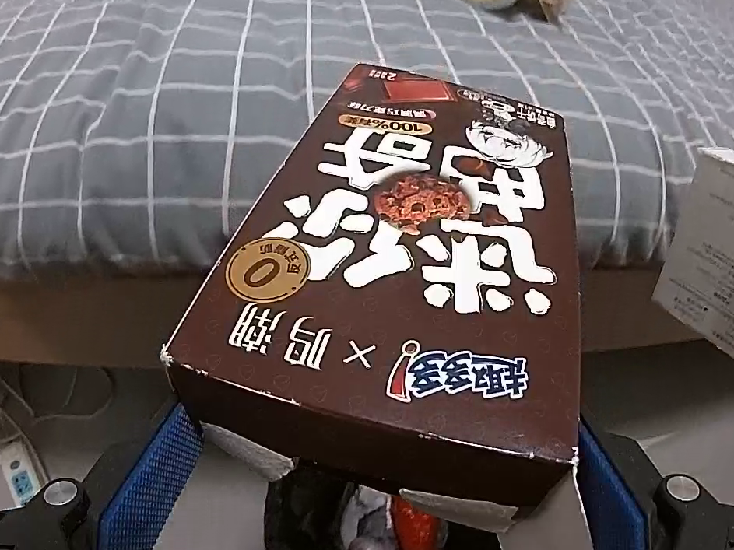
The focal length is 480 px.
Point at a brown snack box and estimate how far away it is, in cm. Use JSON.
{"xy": [384, 324], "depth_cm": 10.4}
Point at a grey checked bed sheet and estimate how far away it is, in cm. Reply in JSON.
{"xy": [77, 99], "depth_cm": 25.9}
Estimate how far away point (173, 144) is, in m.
0.249
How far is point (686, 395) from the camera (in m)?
0.763
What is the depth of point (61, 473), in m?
0.582
